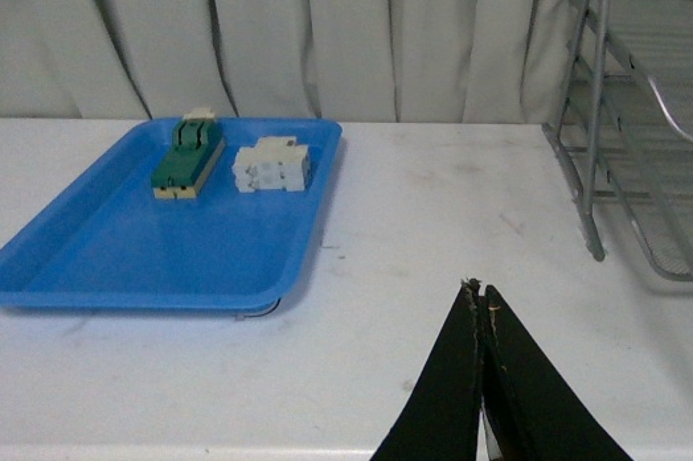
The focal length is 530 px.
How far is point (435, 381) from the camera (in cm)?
7.3
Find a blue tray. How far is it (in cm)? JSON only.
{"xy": [107, 245], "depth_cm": 51.1}
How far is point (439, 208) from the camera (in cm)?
57.1
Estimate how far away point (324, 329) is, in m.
0.426
